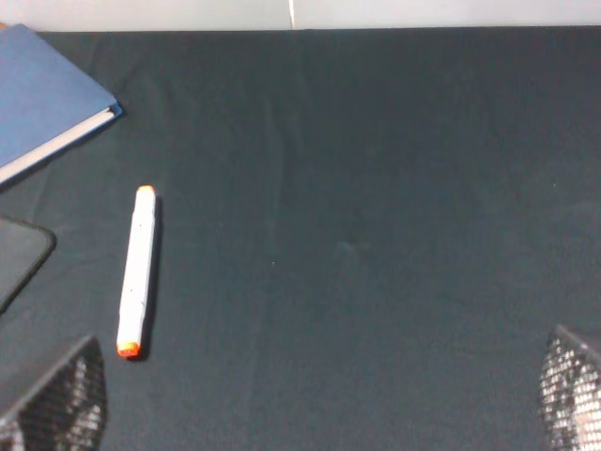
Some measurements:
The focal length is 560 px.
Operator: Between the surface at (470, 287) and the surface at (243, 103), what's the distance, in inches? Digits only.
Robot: 11.6
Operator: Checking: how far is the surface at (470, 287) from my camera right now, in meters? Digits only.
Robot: 0.413
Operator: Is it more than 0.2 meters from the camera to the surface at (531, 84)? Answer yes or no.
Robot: Yes.
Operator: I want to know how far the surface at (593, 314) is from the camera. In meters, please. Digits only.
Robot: 0.392
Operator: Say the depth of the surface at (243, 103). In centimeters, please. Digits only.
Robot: 57.4
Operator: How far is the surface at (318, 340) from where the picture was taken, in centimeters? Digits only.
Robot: 39.5
